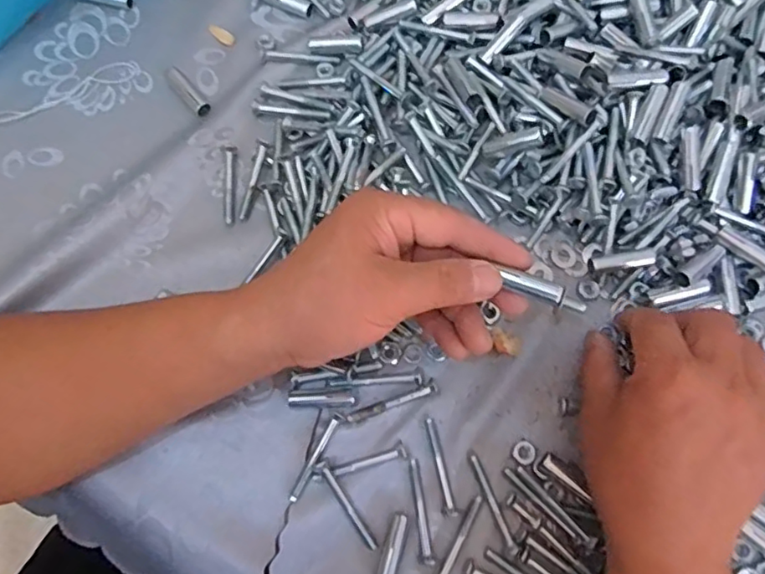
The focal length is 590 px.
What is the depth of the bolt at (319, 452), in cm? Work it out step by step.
Edges: (340, 414), (290, 501)
Actual span ≈ 5.9 cm
Span in pixels = sqrt((340 - 290)^2 + (501 - 414)^2) = 100 px
Depth = focal length * actual span / span in pixels = 590 * 5.9 / 100 = 34.8 cm
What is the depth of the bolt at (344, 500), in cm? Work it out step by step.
Edges: (318, 463), (372, 550)
Actual span ≈ 5.7 cm
Span in pixels = sqrt((372 - 318)^2 + (550 - 463)^2) = 102 px
Depth = focal length * actual span / span in pixels = 590 * 5.7 / 102 = 33.0 cm
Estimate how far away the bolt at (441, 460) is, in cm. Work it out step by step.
Edges: (428, 416), (451, 515)
Actual span ≈ 5.9 cm
Span in pixels = sqrt((451 - 428)^2 + (515 - 416)^2) = 102 px
Depth = focal length * actual span / span in pixels = 590 * 5.9 / 102 = 34.1 cm
